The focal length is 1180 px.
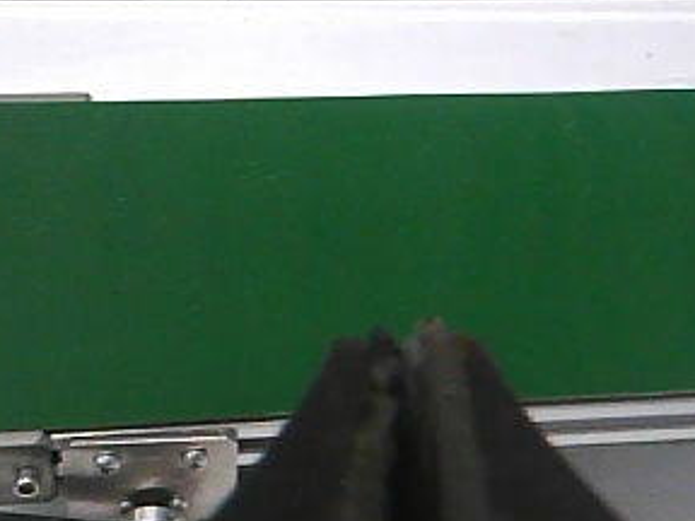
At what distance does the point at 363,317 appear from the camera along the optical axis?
0.377m

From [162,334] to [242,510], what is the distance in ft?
0.949

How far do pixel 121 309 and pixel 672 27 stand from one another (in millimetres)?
372

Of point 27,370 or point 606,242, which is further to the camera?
point 606,242

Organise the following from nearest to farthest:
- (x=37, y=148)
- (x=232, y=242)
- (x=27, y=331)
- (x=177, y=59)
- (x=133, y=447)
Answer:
(x=133, y=447) < (x=27, y=331) < (x=232, y=242) < (x=37, y=148) < (x=177, y=59)

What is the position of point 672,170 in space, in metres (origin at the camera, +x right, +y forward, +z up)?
(0.120, 0.432, 0.033)

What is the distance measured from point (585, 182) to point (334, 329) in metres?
0.116

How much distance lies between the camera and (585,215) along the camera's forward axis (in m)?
0.413

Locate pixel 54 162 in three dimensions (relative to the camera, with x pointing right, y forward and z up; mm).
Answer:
(-103, 422, 35)

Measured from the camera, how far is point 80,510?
0.358m

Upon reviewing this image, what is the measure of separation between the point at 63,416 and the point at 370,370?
257mm

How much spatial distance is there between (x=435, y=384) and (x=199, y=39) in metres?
0.514

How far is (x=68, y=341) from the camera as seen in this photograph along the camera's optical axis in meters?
0.366

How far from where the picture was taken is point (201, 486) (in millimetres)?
358

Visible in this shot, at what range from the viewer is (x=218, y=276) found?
1.270ft

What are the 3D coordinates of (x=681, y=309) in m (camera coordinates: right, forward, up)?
(0.109, 0.384, -0.016)

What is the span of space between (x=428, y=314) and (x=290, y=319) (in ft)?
0.143

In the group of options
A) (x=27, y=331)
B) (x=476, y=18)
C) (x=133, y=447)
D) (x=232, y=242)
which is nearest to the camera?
(x=133, y=447)

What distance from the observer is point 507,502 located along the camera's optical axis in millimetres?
81

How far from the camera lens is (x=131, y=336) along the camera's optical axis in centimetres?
36.7

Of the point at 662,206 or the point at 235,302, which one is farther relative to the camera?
the point at 662,206

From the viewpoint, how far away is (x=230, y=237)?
0.400 meters

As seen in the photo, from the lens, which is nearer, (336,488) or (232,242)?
(336,488)
